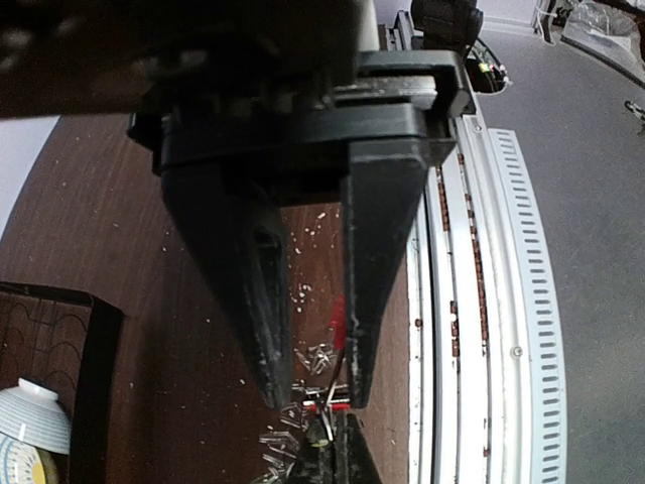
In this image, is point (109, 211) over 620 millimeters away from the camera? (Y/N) N
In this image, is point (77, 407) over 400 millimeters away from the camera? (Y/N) N
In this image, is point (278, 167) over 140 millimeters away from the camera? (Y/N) N
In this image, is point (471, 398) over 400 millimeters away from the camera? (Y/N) N
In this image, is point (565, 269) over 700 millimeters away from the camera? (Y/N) N
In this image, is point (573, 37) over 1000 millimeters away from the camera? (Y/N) N
